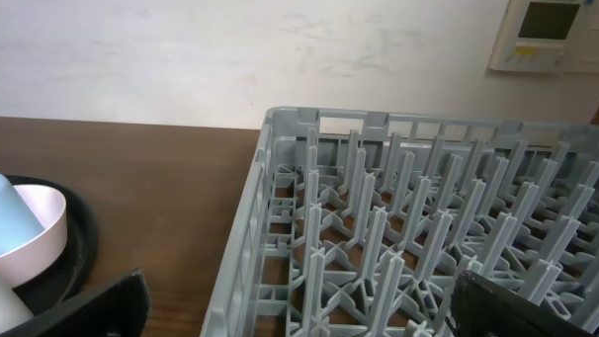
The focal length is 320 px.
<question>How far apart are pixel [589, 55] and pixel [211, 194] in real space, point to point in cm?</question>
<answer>Around 64.7 cm.</answer>
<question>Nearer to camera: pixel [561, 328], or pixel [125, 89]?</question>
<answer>Closer: pixel [561, 328]</answer>
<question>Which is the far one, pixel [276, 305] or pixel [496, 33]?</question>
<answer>That's pixel [496, 33].</answer>
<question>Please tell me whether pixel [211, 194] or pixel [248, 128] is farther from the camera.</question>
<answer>Pixel [248, 128] is more distant.</answer>
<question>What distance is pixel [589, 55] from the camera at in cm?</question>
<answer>The depth is 52.7 cm.</answer>
